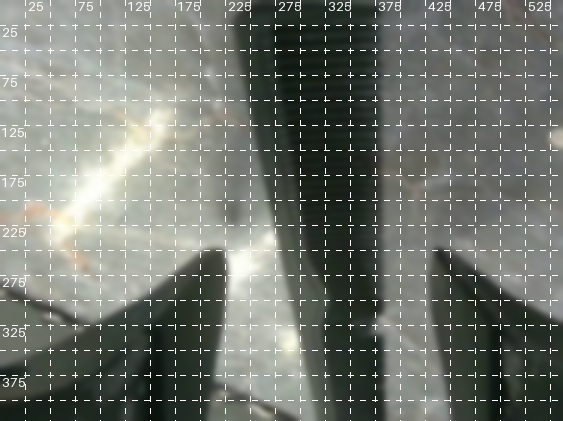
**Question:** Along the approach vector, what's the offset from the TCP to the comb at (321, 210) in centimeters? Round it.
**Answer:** 1 centimetre.

